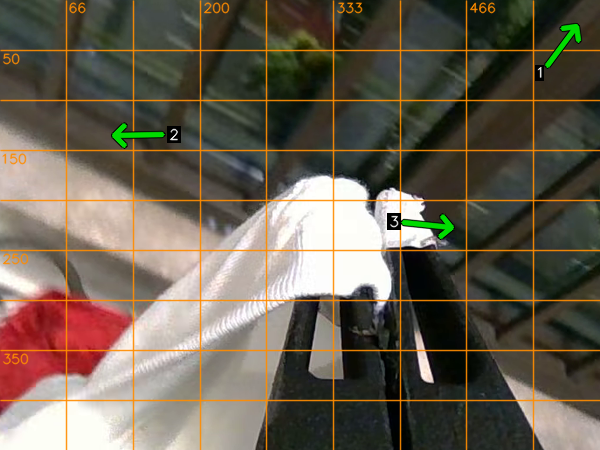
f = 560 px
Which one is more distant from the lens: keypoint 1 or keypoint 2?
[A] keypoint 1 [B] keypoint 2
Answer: B
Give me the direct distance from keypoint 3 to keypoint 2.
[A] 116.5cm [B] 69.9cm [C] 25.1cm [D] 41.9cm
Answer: D
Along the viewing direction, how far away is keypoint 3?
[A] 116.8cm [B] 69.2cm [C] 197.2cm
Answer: B
